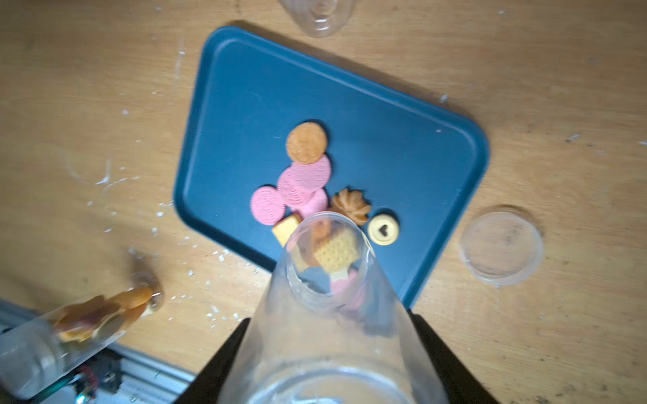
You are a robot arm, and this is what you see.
width (the tan round at 306,142): 44 millimeters
the pale round at 383,229 camera distance: 234 millimeters
camera range to the brown swirl: 234 millimeters
